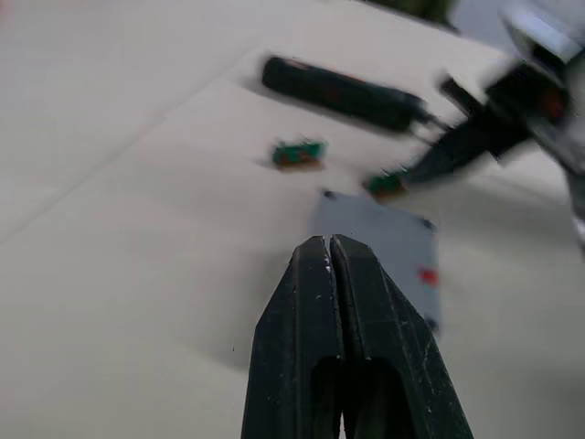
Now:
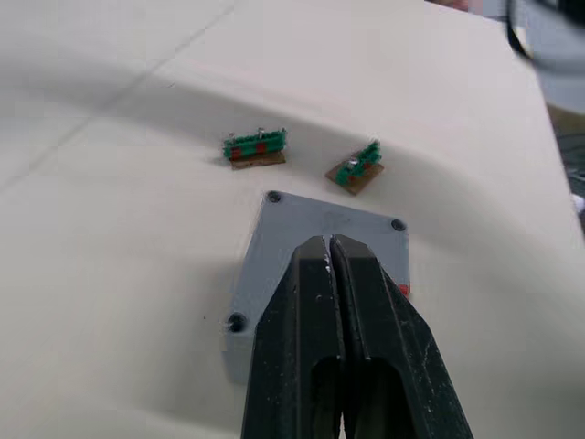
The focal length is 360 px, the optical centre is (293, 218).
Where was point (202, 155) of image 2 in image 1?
[253, 159]
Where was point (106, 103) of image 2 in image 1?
[168, 111]
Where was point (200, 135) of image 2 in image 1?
[252, 142]
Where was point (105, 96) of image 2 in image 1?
[167, 104]
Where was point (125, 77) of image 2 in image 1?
[183, 88]
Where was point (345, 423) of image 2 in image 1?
on the gripper
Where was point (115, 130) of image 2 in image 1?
[178, 134]
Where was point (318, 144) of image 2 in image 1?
[355, 155]
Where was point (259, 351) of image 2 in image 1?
on the gripper
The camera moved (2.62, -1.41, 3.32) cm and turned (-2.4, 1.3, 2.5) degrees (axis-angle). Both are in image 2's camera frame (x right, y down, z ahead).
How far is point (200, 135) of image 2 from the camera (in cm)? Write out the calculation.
Match in image 1: (252, 142)
Lens distortion: small
Corrected for the turn = (252, 142) rotated by (2.4, -1.3, -2.5) degrees = (240, 128)
Disparity in x = 240 - 200 = 40 px
Pixels from centre = 240 - 293 = -53 px
Depth = (focal length * move right - pixels from centre * move ahead) / disparity = (360 * 2.62 - (-53) * 3.32) / 40 = (943.2 - (-175.96)) / 40 = 1119.16 / 40 = 28.0 cm
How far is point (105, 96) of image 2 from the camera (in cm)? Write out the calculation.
Match in image 1: (167, 104)
Lens distortion: small
Corrected for the turn = (167, 104) rotated by (2.4, -1.3, -2.5) degrees = (151, 92)
Disparity in x = 151 - 105 = 46 px
Pixels from centre = 151 - 293 = -142 px
Depth = (focal length * move right - pixels from centre * move ahead) / disparity = (360 * 2.62 - (-142) * 3.32) / 46 = (943.2 - (-471.44)) / 46 = 1414.64 / 46 = 30.8 cm
